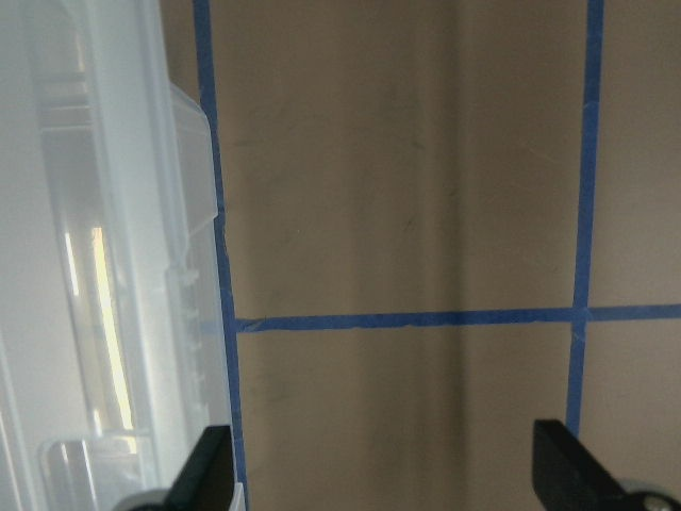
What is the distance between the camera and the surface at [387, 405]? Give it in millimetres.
343 millimetres

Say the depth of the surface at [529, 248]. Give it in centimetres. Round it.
32 centimetres

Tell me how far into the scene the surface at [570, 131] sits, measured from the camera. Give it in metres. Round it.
0.31 metres

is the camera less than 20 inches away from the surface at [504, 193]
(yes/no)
Yes

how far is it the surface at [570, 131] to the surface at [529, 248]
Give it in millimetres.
77 millimetres

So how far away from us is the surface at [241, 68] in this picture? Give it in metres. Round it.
0.30 metres

